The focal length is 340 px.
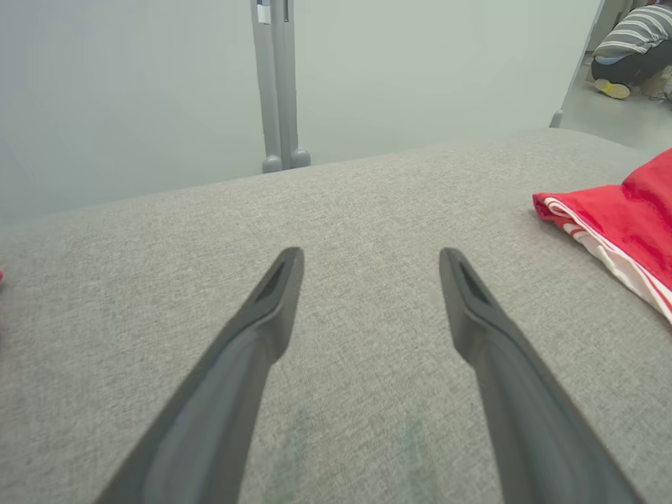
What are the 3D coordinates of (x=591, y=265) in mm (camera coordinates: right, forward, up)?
(182, 230, -10)

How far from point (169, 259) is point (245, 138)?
0.428 m

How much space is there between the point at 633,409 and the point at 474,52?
2.570 ft

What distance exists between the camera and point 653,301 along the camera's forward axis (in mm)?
196

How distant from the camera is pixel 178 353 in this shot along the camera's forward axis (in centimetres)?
16.6

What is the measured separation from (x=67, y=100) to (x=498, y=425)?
577 millimetres

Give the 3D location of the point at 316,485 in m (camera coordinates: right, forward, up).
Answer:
(-0.007, 0.125, -0.085)

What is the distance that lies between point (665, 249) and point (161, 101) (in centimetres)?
59.4

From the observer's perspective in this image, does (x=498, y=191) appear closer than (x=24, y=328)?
No

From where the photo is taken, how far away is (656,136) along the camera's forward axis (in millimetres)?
1678

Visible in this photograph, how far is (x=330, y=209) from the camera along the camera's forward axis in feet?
0.878

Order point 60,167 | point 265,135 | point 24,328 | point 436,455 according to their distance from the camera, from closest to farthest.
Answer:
point 436,455, point 24,328, point 60,167, point 265,135

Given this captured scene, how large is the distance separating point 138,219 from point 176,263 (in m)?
0.066

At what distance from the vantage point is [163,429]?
61 mm

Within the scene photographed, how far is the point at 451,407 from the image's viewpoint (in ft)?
0.484

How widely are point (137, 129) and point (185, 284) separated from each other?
414 millimetres

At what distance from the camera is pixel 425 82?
70.6 centimetres

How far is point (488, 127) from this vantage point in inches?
35.01

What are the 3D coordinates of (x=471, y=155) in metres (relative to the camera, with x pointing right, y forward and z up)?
(0.156, 0.381, 0.111)

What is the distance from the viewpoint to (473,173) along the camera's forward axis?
337mm

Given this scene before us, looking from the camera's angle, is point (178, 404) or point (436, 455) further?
point (436, 455)

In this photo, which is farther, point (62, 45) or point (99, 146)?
point (99, 146)

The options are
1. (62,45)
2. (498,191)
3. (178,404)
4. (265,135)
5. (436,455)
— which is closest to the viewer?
(178,404)
